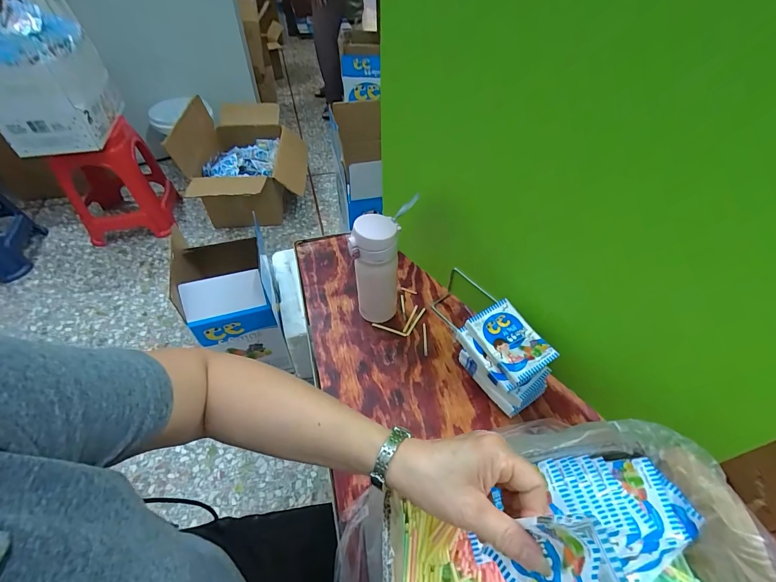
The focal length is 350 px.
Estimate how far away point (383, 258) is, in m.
0.529
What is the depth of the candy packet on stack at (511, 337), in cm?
47.6
